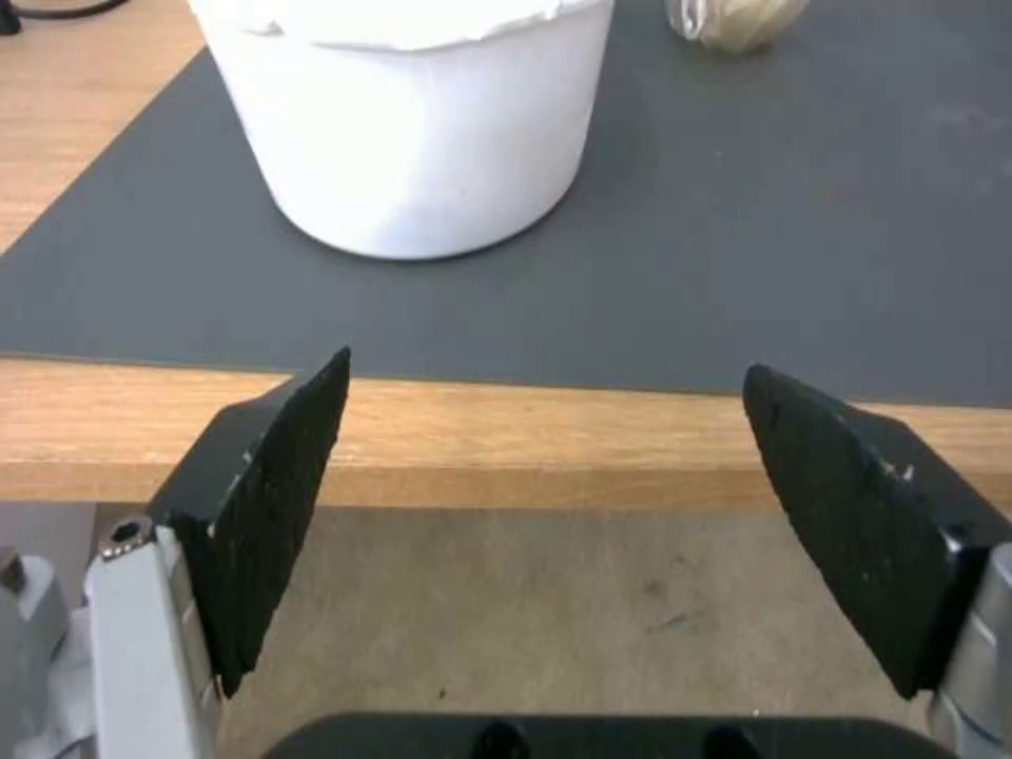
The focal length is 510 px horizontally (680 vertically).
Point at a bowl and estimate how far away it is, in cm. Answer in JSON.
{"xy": [412, 136], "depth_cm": 21.3}
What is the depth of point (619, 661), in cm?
90.0
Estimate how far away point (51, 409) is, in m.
0.212
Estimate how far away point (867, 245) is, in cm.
28.4
